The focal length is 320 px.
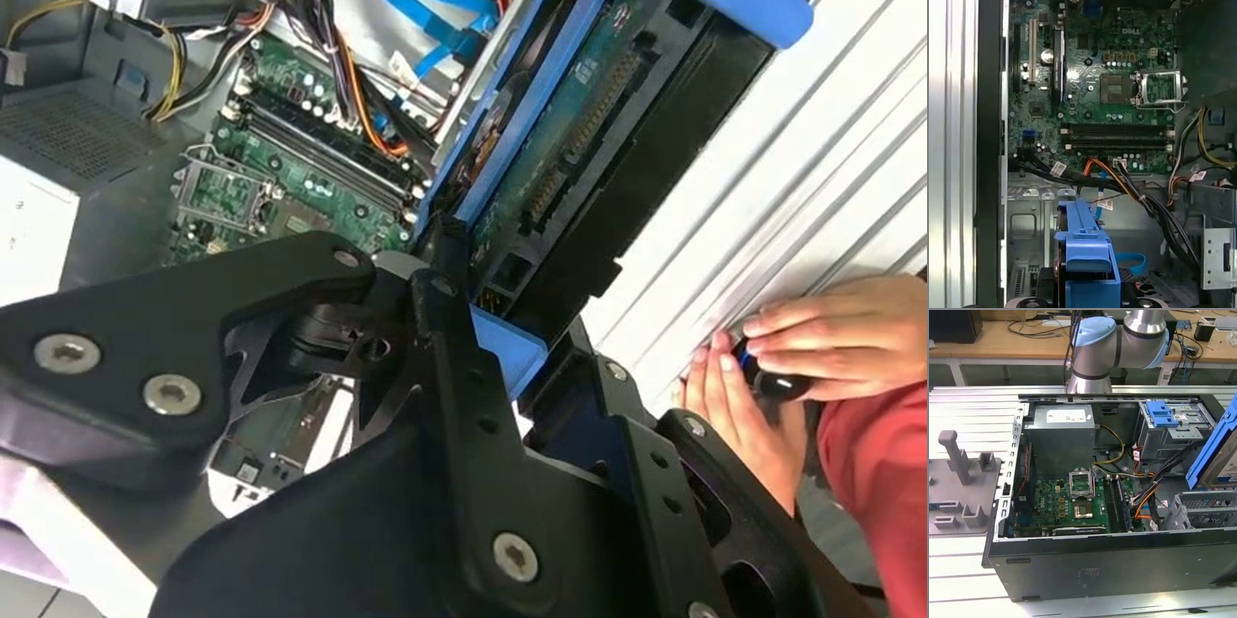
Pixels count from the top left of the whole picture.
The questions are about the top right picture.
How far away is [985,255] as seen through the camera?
0.907 ft

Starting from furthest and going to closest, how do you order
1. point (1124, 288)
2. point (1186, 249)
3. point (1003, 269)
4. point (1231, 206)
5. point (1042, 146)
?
point (1042, 146) → point (1186, 249) → point (1231, 206) → point (1003, 269) → point (1124, 288)

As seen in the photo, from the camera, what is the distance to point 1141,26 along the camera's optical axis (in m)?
0.468

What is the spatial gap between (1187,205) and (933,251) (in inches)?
13.70

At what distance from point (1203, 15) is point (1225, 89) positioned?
11.4 centimetres

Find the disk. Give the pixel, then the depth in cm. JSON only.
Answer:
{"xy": [1087, 254], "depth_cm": 13.1}

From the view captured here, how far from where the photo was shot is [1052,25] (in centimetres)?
44.6

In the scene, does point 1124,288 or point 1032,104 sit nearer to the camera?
point 1124,288

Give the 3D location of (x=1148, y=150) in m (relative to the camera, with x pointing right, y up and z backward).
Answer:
(0.092, 0.005, -0.461)

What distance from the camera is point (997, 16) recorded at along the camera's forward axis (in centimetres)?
28.3

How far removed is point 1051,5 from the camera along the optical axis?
17.62 inches

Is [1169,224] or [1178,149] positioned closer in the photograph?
[1169,224]

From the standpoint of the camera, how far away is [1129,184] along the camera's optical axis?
1.335ft

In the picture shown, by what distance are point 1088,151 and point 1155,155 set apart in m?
0.098

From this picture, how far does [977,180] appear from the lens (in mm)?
276

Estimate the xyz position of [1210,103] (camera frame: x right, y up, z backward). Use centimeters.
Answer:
(16.8, 6.7, -43.8)

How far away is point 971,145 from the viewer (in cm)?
44.7

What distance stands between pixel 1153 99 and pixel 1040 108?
0.532 feet
